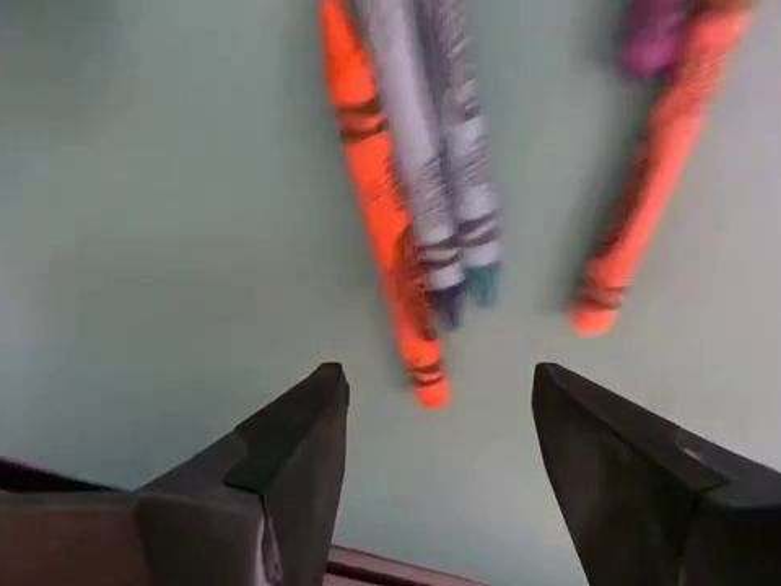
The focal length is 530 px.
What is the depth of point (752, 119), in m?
0.12
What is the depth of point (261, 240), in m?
0.12
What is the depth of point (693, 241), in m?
0.14
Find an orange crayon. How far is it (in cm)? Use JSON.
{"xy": [591, 311], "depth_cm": 14.8}
